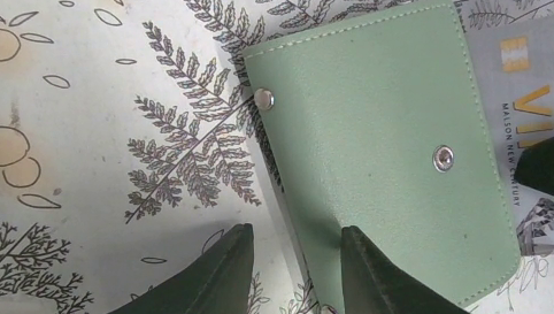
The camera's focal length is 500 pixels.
Operator: the depth at the surface at column 361, row 205? A rough figure will do.
Robot: approximately 15 centimetres
Operator: distance camera the surface at column 271, row 75
A rough figure will do.
Robot: approximately 14 centimetres
Operator: Check: the surface at column 467, row 125 nearer than 8.9 centimetres to camera?
Robot: no
Operator: how about the surface at column 36, row 0, is it farther than 6 centimetres from the camera
Robot: yes
Operator: Which is closer: the surface at column 232, row 43, the surface at column 63, row 47?
Robot: the surface at column 63, row 47
Operator: Find the depth of the surface at column 285, row 58. A rough figure will do.
Robot: approximately 14 centimetres
